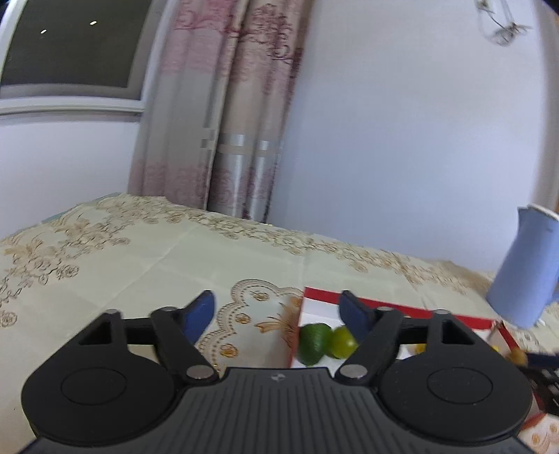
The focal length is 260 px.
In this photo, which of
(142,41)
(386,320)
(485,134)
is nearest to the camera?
(386,320)

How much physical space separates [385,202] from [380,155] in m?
0.198

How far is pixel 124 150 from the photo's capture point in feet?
2.438

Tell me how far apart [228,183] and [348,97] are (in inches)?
26.63

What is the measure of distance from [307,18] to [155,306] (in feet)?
4.509

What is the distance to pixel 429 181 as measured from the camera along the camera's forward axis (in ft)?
3.044

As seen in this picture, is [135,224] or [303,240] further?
[303,240]

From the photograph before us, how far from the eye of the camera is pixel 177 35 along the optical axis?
1.923ft

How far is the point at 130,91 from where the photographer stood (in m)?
0.678

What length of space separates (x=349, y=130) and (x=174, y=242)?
0.940m

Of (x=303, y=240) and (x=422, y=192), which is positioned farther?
(x=422, y=192)

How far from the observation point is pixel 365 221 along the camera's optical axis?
3.642ft

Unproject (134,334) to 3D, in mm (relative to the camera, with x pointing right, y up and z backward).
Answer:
(-55, -39, -84)

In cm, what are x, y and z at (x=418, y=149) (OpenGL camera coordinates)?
(57.5, 34.0, -92.2)

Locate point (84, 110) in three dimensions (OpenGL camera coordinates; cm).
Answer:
(-58.4, 36.6, -56.2)

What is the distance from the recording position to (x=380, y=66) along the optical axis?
3.028 feet

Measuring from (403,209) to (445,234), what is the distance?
219mm

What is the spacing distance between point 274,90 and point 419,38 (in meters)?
0.737

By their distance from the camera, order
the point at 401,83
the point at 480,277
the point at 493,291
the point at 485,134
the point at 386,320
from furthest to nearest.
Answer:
1. the point at 401,83
2. the point at 485,134
3. the point at 480,277
4. the point at 493,291
5. the point at 386,320

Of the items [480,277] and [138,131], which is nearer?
[480,277]

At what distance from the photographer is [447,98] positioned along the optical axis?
0.801m

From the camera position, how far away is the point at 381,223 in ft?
3.522

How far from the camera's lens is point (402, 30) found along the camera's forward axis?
2.712 feet
